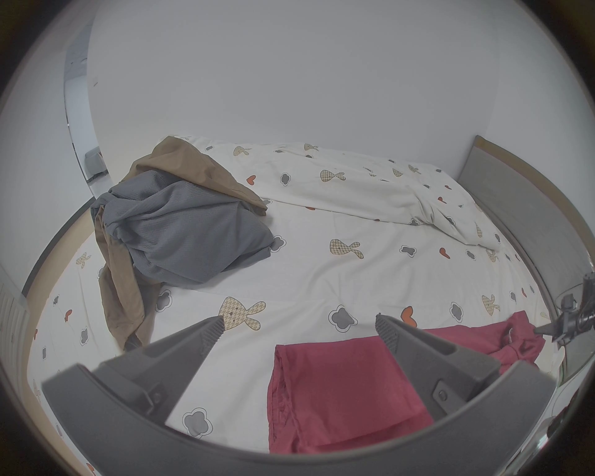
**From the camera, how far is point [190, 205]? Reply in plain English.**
The distance from the camera to point [190, 205] is 218 mm.

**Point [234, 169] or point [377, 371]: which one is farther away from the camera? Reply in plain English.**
Of the two, point [234, 169] and point [377, 371], the farther is point [234, 169].

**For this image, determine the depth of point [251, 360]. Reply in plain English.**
Judging by eye, point [251, 360] is 196 mm from the camera.

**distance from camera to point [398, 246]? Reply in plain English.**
Point [398, 246] appears at a camera distance of 380 mm.

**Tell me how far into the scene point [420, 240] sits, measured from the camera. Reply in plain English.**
From the viewpoint of this photo, point [420, 240] is 401 mm away.

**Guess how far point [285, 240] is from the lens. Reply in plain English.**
Along the camera's viewing axis, point [285, 240] is 380 mm out.

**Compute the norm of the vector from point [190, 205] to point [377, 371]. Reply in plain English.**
Point [190, 205] and point [377, 371] sit about 360 mm from each other.

